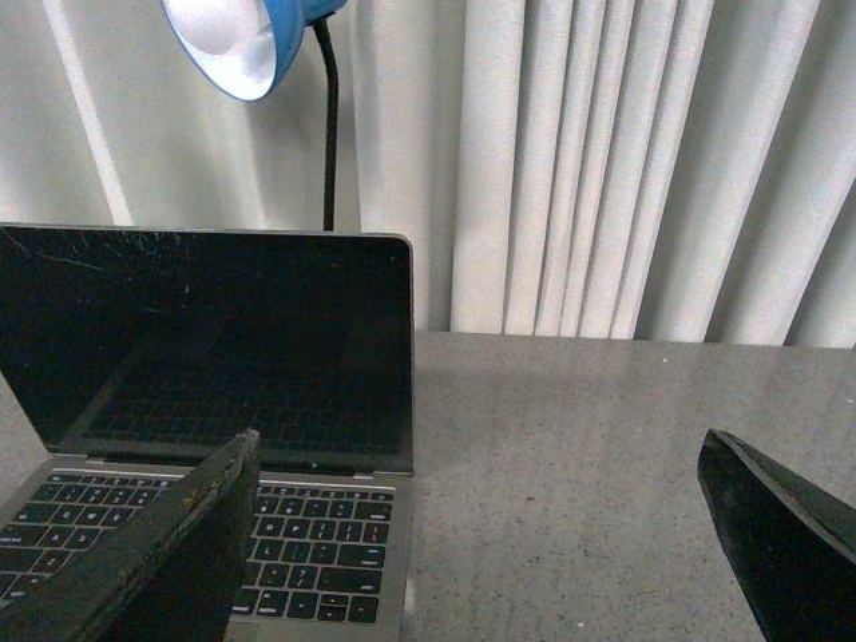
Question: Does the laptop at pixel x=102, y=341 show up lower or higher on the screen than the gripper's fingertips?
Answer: The laptop at pixel x=102, y=341 is higher in the image.

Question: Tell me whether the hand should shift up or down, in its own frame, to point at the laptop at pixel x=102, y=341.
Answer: In gripper coordinates, pointing straight at the laptop at pixel x=102, y=341 requires the gripper to move down.

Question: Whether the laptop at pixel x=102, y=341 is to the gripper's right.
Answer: No.

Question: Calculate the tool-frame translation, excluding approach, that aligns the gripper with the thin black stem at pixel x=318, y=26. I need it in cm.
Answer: The gripper should go 9.6 cm left and 6.7 cm up.

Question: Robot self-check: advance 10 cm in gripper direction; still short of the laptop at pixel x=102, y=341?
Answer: Yes.

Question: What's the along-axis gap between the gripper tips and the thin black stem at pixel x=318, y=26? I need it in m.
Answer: Approximately 0.403 m.

